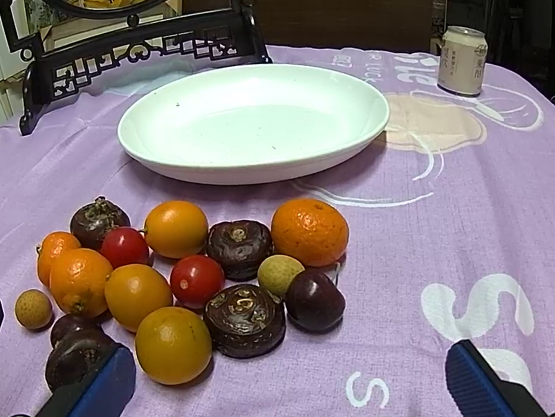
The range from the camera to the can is 40.7 cm.
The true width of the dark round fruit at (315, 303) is 2.7 cm.
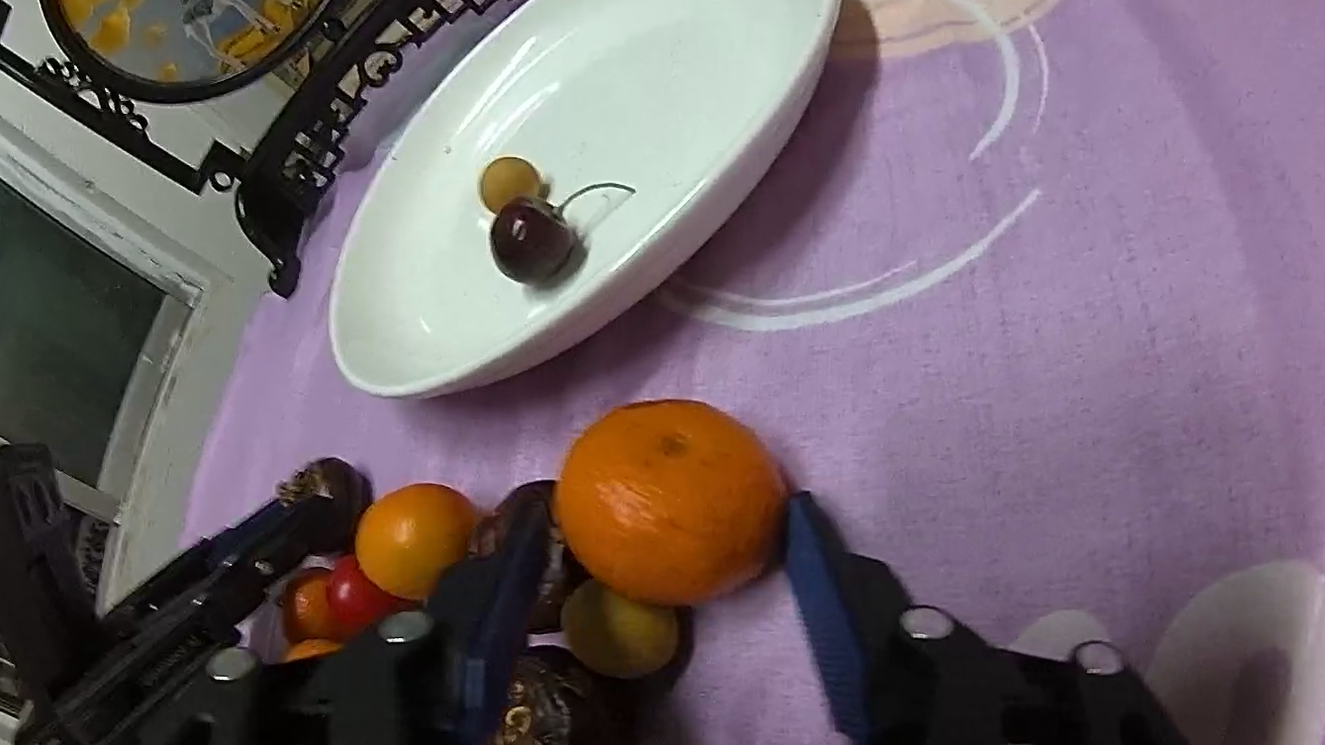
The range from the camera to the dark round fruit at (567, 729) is 11.3 cm.
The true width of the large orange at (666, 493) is 4.4 cm.
